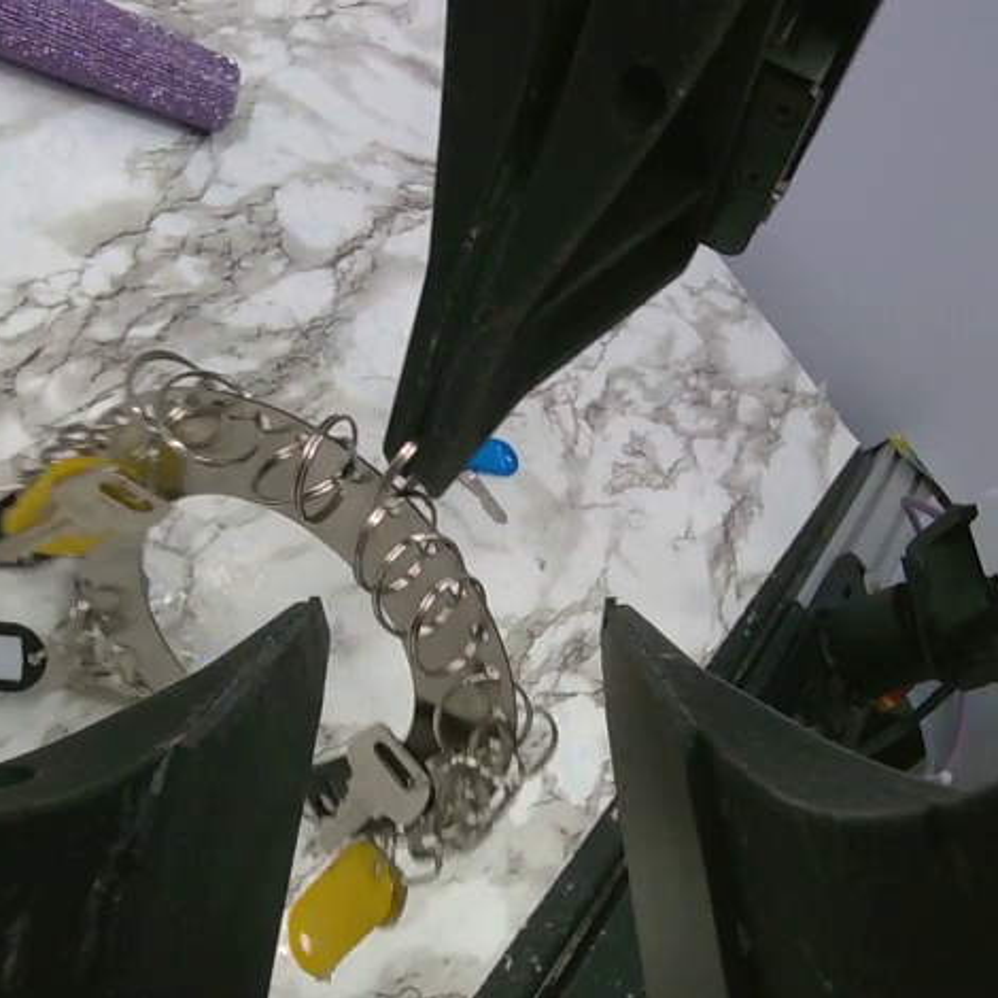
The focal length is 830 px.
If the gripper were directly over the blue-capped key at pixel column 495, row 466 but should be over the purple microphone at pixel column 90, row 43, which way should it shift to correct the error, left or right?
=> Left
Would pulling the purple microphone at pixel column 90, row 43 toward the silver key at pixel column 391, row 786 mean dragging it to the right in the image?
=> Yes
